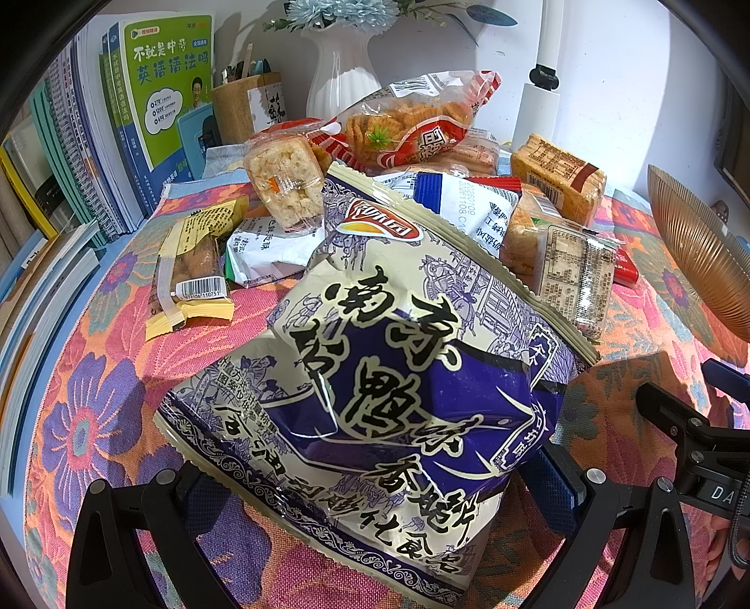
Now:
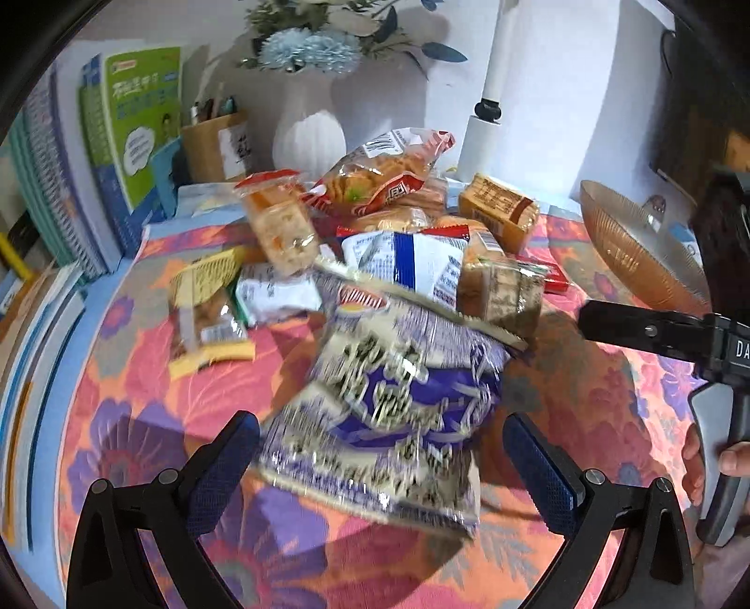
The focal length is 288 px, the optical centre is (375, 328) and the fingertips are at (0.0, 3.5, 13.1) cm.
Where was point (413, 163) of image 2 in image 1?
[452, 107]
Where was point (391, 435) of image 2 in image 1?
[373, 445]
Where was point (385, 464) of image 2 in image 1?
[353, 488]
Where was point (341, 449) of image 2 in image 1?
[288, 450]
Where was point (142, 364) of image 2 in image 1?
[126, 320]
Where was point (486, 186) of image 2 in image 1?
[543, 148]
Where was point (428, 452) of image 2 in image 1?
[426, 487]
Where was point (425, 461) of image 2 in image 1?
[418, 499]
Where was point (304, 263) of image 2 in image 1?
[309, 211]
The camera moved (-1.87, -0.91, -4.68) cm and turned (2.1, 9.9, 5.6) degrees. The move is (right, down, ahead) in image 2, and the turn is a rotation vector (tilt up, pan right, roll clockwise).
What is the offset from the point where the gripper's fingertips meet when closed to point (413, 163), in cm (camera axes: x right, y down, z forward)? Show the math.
Match in image 1: (452, 107)
Lens distortion: too large to triangulate
Depth ≈ 19.0 cm
Right of the camera ≈ 2.9 cm
Down from the camera ≈ -12.5 cm
Offset = (right, down, depth) - fingertips = (2.9, -12.5, 19.0) - (0.0, 3.5, 13.1) = (2.9, -16.0, 5.9) cm
Between the fingers? no
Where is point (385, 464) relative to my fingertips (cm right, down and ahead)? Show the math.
Match in image 1: (353, 488)
Lens distortion: large, but it has little effect on this depth
Without the rotation = (353, 488) rotated by (-2.1, -9.9, -5.6) degrees = (318, 510)
Parallax in x = 318 - 385 = -67 px
Pixels from centre = 318 - 375 = -57 px
Depth = (focal length × move right - pixels from centre × move ahead) / parallax = (288 × (-1.87) - (-57) × (-4.68)) / (-67) = (-538.56 - 266.76) / (-67) = -805.32 / (-67) = 12.0 cm
Right of the camera ≈ 0.5 cm
Down from the camera ≈ 6.2 cm
Offset = (right, down, depth) - fingertips = (0.5, 6.2, 12.0) - (0.0, 3.5, 13.1) = (0.5, 2.7, -1.1) cm
Between the fingers? no
